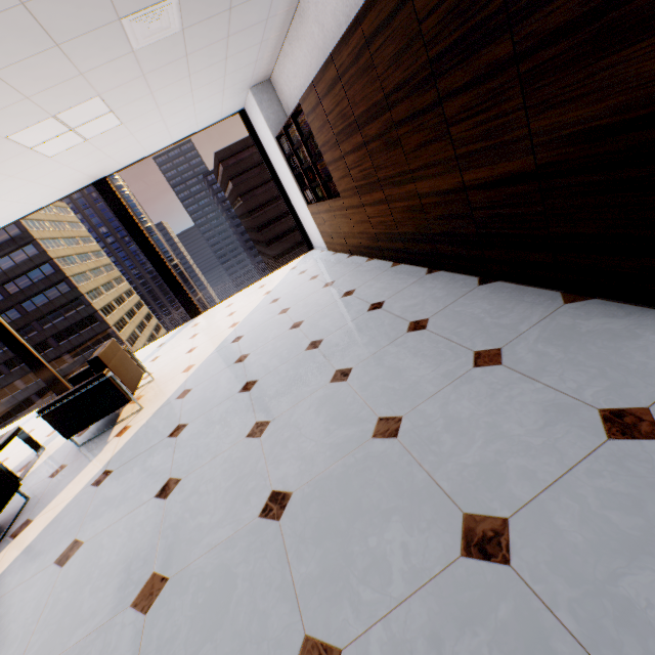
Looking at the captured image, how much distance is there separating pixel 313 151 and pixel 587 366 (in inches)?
173

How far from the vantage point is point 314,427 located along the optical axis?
7.20 ft

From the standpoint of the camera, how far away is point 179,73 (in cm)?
379

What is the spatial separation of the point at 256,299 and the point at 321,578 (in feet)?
16.5

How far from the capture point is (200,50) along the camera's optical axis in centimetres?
356

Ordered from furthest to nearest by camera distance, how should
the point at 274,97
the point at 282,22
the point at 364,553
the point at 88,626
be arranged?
the point at 274,97 > the point at 282,22 > the point at 88,626 > the point at 364,553

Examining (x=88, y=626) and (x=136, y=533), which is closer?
(x=88, y=626)

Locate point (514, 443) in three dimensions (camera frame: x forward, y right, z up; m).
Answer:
(1.47, 0.84, -0.52)

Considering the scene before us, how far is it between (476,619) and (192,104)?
20.5 ft

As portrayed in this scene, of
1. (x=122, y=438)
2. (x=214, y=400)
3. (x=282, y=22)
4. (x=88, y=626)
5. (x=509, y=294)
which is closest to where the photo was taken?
(x=88, y=626)

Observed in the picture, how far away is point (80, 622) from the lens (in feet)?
5.66

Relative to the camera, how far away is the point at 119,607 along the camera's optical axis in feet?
5.56

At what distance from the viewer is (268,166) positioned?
6738 mm

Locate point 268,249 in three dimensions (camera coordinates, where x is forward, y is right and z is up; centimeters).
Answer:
(6191, -1112, 1480)

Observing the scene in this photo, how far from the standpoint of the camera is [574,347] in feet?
5.80

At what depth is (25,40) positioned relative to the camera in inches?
89.6

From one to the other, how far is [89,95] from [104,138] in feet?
4.27

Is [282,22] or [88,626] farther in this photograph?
[282,22]

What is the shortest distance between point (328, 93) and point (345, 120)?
0.34 metres

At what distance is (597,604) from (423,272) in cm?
295

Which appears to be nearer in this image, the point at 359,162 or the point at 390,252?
the point at 359,162

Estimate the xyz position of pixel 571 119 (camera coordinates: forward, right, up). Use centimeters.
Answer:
(159, 119, 101)

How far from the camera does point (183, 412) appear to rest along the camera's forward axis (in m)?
3.31
